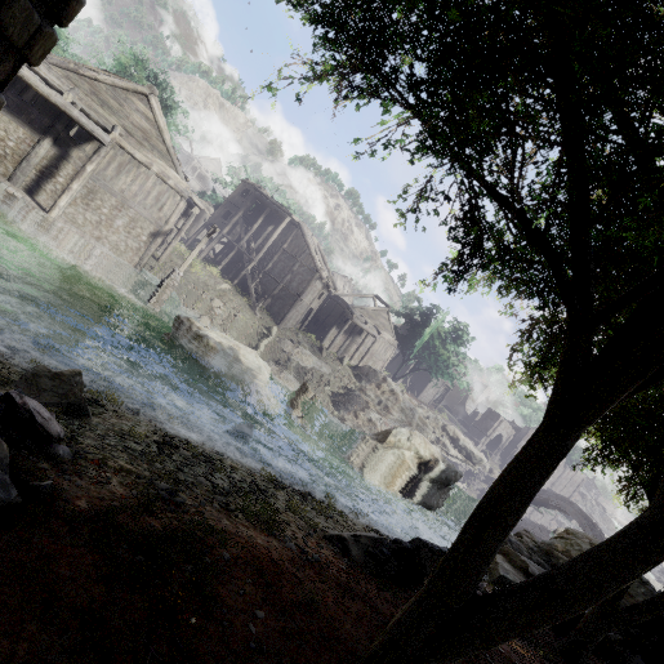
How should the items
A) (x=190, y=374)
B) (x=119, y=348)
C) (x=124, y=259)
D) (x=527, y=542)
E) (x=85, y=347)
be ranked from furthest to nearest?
(x=124, y=259) → (x=527, y=542) → (x=190, y=374) → (x=119, y=348) → (x=85, y=347)

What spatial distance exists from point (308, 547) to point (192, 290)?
1103 inches

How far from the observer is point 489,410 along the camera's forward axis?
64.7m

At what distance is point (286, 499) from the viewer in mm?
9406

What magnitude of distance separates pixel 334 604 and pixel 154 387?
999cm

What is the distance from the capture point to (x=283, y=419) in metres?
21.4

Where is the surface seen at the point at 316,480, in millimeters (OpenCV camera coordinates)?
(-546, 5323, 14446)

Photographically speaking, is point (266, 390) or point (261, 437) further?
point (266, 390)

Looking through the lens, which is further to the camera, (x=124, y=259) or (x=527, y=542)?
(x=124, y=259)

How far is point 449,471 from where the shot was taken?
24.8 m

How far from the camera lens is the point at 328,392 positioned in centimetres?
3541

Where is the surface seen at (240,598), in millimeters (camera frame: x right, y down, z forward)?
(-982, 2879, 4309)

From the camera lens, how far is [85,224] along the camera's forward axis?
24.2 metres

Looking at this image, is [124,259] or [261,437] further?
[124,259]

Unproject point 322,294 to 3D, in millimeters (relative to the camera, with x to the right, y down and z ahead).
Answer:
(-925, -3751, 43441)

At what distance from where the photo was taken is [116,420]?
321 inches

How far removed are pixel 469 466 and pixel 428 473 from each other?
2874 centimetres

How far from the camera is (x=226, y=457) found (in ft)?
33.5

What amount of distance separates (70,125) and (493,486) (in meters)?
26.8

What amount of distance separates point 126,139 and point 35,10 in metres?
23.3

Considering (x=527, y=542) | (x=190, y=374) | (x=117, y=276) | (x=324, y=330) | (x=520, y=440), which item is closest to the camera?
(x=190, y=374)

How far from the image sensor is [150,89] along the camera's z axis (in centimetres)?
2293

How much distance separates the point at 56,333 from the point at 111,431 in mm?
6825
